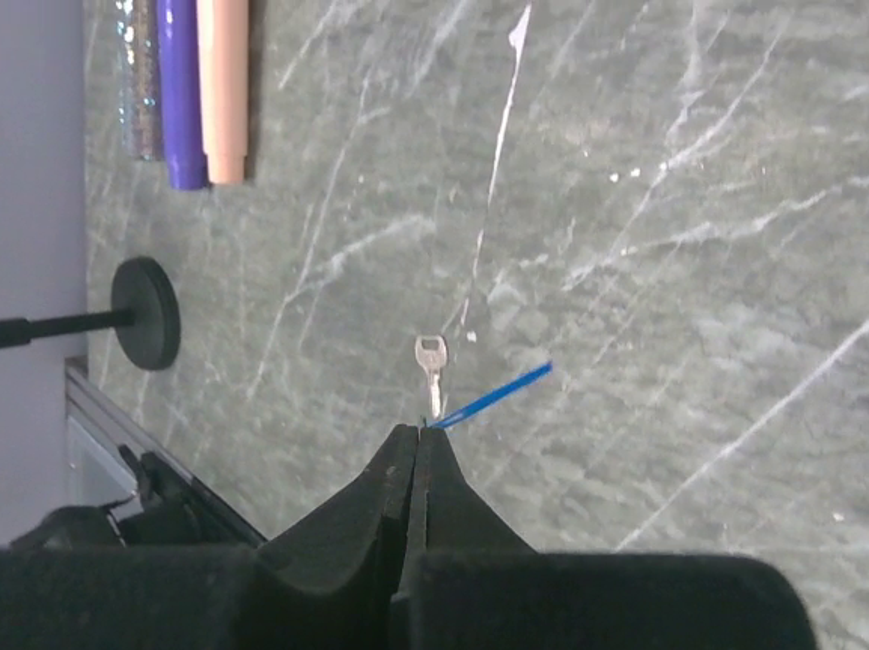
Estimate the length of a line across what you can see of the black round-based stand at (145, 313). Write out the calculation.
Real size ~ 10.5 cm
Endpoints: (135, 257), (155, 368)
Size in the image = sqrt((155 - 135)**2 + (368 - 257)**2) = 113 px
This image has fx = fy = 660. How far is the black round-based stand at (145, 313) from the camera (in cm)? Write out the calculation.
Distance = focal length * real size / size in the image = 660 * 10.5 / 113 = 61.3 cm
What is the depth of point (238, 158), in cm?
47.8
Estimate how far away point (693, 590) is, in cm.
3.2
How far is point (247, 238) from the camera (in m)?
0.508
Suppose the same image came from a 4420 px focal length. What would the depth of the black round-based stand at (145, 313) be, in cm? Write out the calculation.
Distance = focal length * real size / size in the image = 4420 * 10.5 / 113 = 410.7 cm
